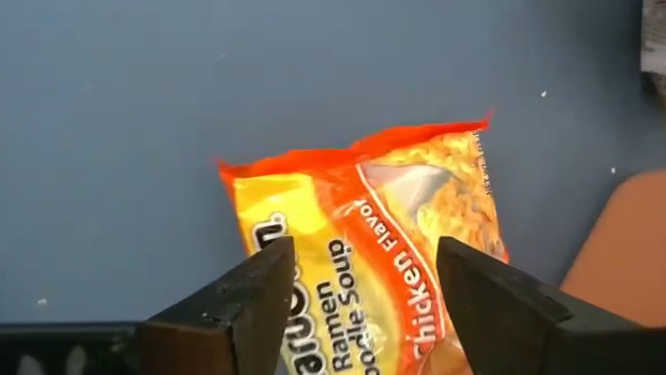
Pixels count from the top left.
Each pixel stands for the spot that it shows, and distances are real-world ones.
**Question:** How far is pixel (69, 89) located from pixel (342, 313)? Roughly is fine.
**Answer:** approx. 14cm

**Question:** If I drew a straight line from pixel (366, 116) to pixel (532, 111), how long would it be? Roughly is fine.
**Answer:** approx. 9cm

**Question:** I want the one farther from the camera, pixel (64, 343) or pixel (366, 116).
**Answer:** pixel (366, 116)

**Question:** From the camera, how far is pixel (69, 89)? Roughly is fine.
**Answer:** approx. 14cm

